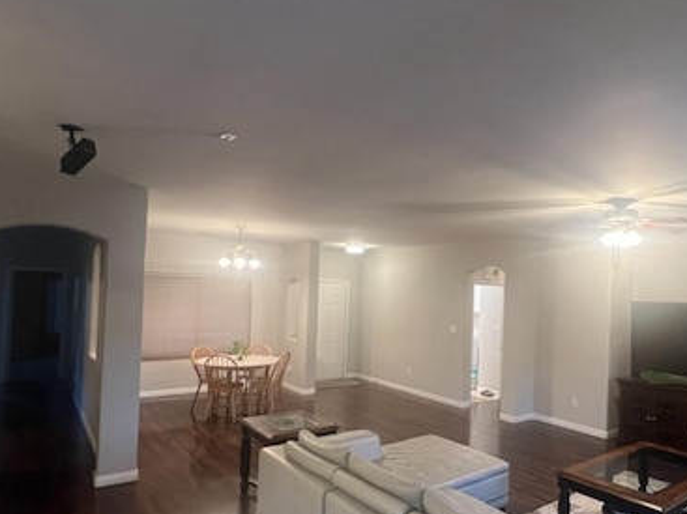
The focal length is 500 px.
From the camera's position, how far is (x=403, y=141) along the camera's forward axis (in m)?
2.80

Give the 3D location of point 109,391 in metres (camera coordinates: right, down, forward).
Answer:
(-1.92, 1.17, 4.60)

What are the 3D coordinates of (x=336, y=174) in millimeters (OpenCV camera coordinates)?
(-14, -578, 3708)

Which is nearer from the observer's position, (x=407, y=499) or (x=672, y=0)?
(x=672, y=0)

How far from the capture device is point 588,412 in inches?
233

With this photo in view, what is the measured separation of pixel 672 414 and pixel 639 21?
5048 millimetres

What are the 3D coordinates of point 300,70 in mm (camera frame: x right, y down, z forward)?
(-141, -716, 2049)

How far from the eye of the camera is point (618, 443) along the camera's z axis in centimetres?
549

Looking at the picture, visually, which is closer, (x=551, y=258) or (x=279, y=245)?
(x=551, y=258)

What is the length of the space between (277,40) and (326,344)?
8262 mm

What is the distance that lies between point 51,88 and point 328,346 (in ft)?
25.3

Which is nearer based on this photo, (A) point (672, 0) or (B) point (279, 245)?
(A) point (672, 0)

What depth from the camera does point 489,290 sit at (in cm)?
985

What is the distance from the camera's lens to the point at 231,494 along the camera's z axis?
432 cm

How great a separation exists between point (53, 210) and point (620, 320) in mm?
6039

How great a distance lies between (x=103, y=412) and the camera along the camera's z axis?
181 inches

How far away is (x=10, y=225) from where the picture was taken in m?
4.36

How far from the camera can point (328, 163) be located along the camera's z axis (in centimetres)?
341

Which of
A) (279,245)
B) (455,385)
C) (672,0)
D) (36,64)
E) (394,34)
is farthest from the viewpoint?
(279,245)

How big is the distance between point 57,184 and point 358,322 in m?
6.51

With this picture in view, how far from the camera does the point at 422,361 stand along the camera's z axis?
8.32m

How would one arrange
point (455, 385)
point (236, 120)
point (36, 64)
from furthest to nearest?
point (455, 385) → point (236, 120) → point (36, 64)

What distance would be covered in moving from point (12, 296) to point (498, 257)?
8307 mm
